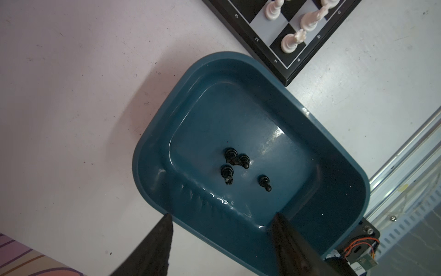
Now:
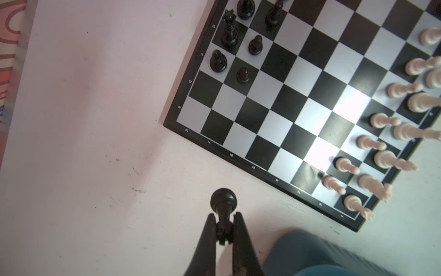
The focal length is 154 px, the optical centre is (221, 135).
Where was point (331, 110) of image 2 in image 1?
out of view
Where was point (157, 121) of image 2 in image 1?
out of view
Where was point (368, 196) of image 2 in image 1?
[306, 44]
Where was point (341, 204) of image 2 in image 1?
[278, 44]
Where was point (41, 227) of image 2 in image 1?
out of view
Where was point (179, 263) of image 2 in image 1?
[79, 93]
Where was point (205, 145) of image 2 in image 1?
out of view
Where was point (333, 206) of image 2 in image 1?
[269, 46]
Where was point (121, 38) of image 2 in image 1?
out of view
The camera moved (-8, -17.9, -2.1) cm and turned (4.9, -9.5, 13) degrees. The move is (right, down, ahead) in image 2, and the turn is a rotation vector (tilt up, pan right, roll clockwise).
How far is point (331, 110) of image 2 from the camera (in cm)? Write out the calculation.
In image 1: out of view, so can't triangulate
Depth by eye ≈ 18.1 cm
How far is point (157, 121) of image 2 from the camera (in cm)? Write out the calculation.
In image 1: out of view, so can't triangulate
Depth by eye ≈ 21.1 cm
